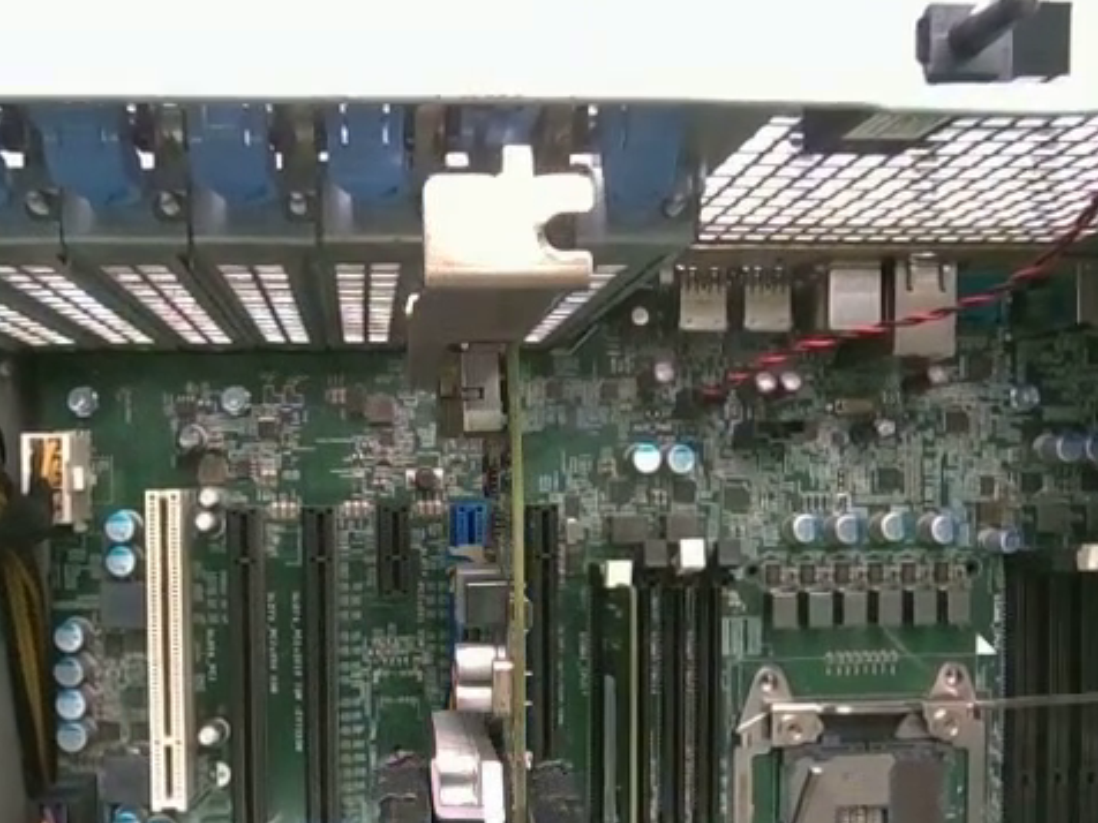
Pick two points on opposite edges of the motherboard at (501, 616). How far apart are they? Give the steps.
Real size ~ 27.3 cm
Opposite edges: (57, 619), (1005, 613)
Size in the image = sqrt((1005 - 57)**2 + (619 - 613)**2) = 948 px
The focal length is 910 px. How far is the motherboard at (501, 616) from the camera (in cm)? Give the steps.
Distance from the camera = focal length * real size / size in the image = 910 * 27.3 / 948 = 26.2 cm
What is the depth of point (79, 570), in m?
0.25
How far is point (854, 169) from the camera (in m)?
0.17
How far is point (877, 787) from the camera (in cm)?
26.2
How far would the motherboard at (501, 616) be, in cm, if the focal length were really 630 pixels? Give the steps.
Distance from the camera = focal length * real size / size in the image = 630 * 27.3 / 948 = 18.1 cm
